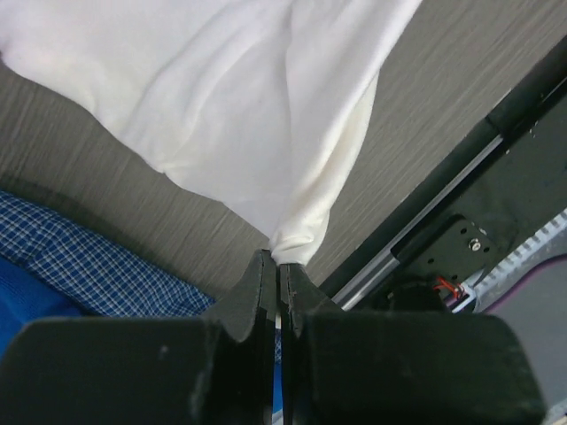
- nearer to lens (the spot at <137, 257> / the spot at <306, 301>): the spot at <306, 301>
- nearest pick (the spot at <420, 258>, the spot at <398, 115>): the spot at <398, 115>
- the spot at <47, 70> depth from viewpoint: 20 centimeters
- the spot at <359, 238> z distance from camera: 31 centimeters
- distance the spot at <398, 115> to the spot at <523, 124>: 12 centimeters
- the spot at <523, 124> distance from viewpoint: 29 centimeters
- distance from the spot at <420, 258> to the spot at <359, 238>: 7 centimeters
